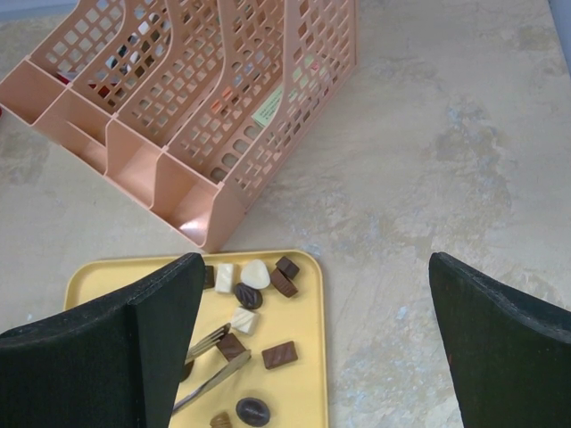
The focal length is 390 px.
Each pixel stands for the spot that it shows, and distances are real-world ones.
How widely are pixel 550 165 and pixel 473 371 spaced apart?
1.420 ft

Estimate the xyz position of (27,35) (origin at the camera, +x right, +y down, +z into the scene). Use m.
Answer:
(-0.406, -0.282, 0.649)

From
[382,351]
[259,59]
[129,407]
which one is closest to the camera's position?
[129,407]

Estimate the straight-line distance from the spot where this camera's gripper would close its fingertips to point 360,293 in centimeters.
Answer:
29.7

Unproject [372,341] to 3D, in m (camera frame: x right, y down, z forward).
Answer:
(0.094, 0.138, 0.409)

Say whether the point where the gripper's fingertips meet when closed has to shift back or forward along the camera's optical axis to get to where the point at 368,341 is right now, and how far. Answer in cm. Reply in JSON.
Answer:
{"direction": "forward", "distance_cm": 26.1}

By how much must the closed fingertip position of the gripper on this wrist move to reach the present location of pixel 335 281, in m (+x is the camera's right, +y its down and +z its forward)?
(0.045, 0.059, 0.288)

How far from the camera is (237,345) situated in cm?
42.8

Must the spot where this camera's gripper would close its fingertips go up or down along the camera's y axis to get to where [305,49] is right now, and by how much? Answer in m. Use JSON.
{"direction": "up", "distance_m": 0.182}

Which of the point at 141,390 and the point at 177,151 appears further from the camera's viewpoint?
the point at 177,151

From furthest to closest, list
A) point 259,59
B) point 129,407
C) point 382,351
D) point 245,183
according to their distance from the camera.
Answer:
point 259,59, point 245,183, point 382,351, point 129,407

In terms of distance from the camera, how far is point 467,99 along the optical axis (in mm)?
477

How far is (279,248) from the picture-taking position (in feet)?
1.51

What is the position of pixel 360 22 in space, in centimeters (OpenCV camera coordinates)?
(10.7, -27.1, 54.3)

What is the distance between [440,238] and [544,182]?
0.466ft

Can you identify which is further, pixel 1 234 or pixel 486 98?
pixel 1 234

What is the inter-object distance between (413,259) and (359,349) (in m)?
0.12

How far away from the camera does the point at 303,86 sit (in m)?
0.43

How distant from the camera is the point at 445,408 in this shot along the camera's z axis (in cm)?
37.5

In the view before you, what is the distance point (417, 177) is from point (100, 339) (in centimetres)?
43.0

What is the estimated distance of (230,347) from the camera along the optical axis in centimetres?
42.7

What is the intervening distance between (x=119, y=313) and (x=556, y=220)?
471 mm

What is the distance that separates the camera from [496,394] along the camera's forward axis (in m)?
0.09

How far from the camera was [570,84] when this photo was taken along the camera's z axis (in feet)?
1.50

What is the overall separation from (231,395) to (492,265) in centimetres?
31.9

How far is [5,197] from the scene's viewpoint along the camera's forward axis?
0.56 metres

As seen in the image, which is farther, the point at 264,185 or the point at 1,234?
the point at 1,234
